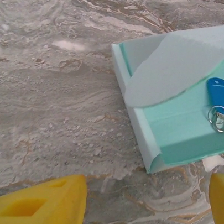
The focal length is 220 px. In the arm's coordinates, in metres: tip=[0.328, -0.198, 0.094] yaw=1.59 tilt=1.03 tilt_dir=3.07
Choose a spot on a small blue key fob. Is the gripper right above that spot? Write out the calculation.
Small blue key fob: at (222, 94)
Going straight down, the gripper lands at: (131, 210)
Gap right in the picture ≈ 0.083 m
Gap up in the picture ≈ 0.100 m
Picture right, in the arm's axes = (cos(yaw), sin(yaw)) = (cos(1.59), sin(1.59)) = (-0.019, 1.000)
Picture up, in the arm's axes = (-sin(yaw), cos(yaw)) = (-1.000, -0.019)
Move = gap right × picture right + gap up × picture up = 0.083 × (-0.019, 1.000) + 0.100 × (-1.000, -0.019) = (-0.102, 0.081) m
New position = tip + move = (0.328, -0.198) + (-0.102, 0.081) = (0.226, -0.117) m
Length of the move = √((-0.102)² + 0.081²) = 0.130 m
Lined up (within 0.02 m)? 0.130 ≥ 0.02, so no
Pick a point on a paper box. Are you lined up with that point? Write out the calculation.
Paper box: at (186, 129)
Going straight down, the gripper lands at: (131, 210)
Gap right in the picture ≈ 0.046 m
Gap up in the picture ≈ 0.066 m
Picture right, in the arm's axes = (cos(yaw), sin(yaw)) = (cos(1.59), sin(1.59)) = (-0.019, 1.000)
Picture up, in the arm's axes = (-sin(yaw), cos(yaw)) = (-1.000, -0.019)
Move = gap right × picture right + gap up × picture up = 0.046 × (-0.019, 1.000) + 0.066 × (-1.000, -0.019) = (-0.067, 0.045) m
New position = tip + move = (0.328, -0.198) + (-0.067, 0.045) = (0.261, -0.153) m
Length of the move = √((-0.067)² + 0.045²) = 0.081 m
Lined up (within 0.02 m)? 0.081 ≥ 0.02, so no
